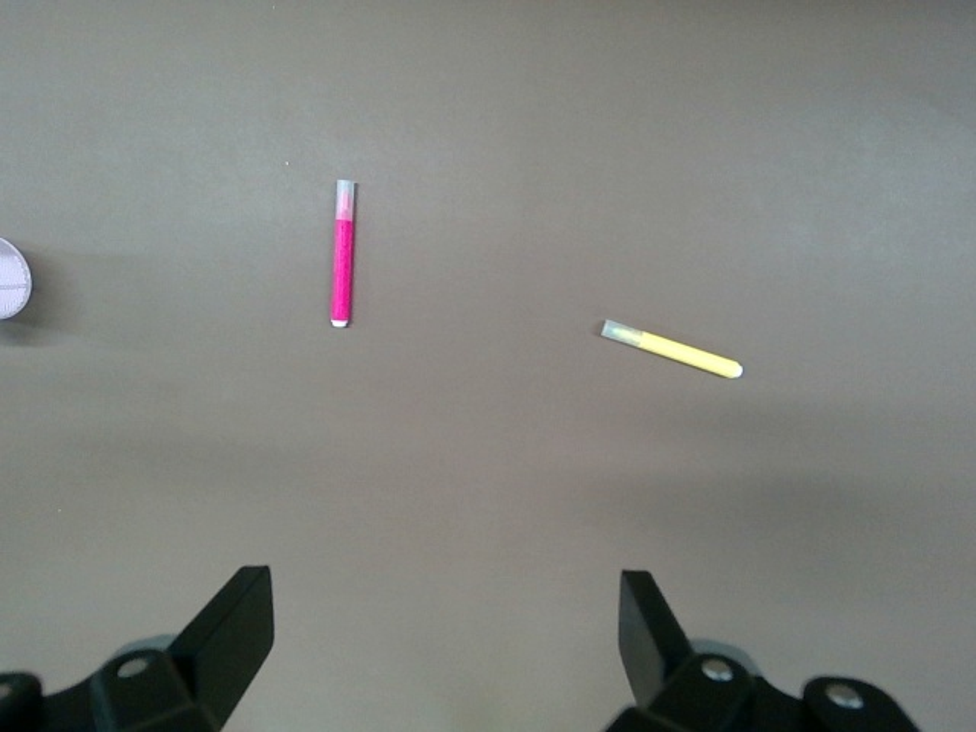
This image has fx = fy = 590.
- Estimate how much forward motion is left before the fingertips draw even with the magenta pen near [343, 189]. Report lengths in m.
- about 0.39 m
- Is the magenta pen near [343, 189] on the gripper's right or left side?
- left
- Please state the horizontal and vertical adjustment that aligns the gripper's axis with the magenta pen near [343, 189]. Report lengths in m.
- left 0.12 m; up 0.18 m
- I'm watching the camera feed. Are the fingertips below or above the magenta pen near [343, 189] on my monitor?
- below
